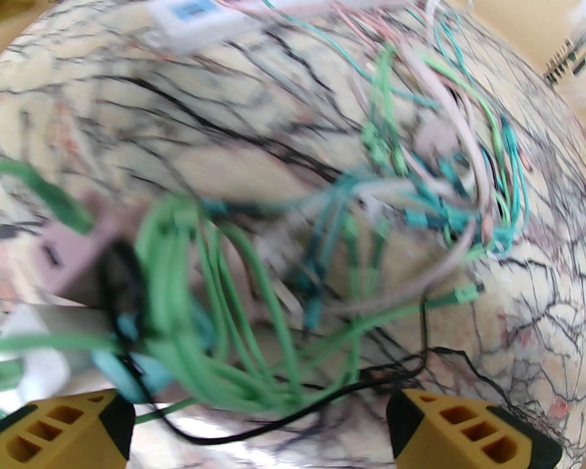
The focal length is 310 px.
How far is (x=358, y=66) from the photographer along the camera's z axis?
8.54 inches

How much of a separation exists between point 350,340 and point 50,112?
0.934 feet

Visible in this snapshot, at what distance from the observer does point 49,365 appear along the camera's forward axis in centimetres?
8.4

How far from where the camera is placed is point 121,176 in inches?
7.12

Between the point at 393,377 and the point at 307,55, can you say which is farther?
the point at 307,55

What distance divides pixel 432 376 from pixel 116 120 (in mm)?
278

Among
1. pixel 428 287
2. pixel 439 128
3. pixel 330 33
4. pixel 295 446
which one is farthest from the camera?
pixel 330 33

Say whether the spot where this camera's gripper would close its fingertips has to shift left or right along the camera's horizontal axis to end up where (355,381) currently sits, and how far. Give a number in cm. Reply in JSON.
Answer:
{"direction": "right", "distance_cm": 5.0}

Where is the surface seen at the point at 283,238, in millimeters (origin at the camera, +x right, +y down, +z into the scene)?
(11, 0, 176)

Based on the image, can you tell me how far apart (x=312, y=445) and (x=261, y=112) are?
8.42 inches

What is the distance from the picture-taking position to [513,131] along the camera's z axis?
0.22 metres

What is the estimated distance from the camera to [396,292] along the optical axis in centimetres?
17.0

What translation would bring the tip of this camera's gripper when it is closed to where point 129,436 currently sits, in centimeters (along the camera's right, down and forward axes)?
(-4.8, 1.9, -1.0)

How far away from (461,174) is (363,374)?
163 millimetres

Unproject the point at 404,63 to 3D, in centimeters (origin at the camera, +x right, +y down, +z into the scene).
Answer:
(12.8, -15.9, 22.3)

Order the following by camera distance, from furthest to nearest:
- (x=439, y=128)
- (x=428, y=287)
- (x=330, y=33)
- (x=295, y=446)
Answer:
(x=330, y=33), (x=439, y=128), (x=428, y=287), (x=295, y=446)

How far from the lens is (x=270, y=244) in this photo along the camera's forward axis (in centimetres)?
17.4

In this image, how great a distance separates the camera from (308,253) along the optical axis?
17.4 cm

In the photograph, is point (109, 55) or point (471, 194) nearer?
point (471, 194)

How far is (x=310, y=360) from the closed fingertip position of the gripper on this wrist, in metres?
0.07

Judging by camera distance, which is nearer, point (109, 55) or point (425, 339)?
point (425, 339)

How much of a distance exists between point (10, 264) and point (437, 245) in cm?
29.9

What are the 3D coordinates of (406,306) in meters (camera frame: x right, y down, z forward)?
(0.086, 0.041, 0.169)

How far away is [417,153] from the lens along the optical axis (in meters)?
0.20

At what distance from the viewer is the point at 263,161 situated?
0.615ft

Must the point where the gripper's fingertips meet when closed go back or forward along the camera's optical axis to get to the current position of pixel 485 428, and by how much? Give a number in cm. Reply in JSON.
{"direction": "back", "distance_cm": 3.9}

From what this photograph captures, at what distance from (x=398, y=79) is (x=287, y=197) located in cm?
15.4
